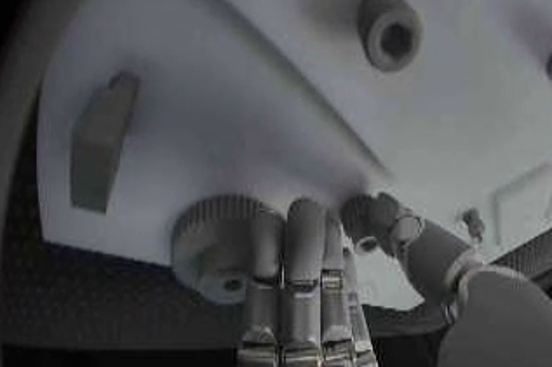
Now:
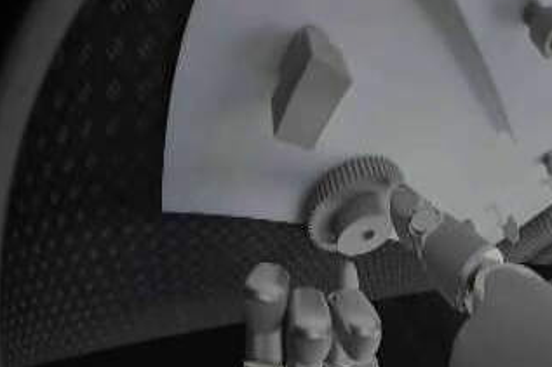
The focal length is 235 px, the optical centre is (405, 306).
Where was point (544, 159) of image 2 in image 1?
[465, 216]
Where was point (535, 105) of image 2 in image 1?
[437, 150]
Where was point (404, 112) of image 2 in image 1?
[253, 155]
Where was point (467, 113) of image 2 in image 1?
[341, 158]
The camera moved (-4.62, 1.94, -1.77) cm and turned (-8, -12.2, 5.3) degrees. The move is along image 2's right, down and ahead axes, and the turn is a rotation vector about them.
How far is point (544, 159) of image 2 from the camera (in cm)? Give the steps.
In image 1: (465, 216)
Lens distortion: too large to triangulate
Depth by eye ≈ 16.8 cm
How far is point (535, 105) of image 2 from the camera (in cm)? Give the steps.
In image 1: (437, 150)
Lens distortion: too large to triangulate
Depth by eye ≈ 10.6 cm
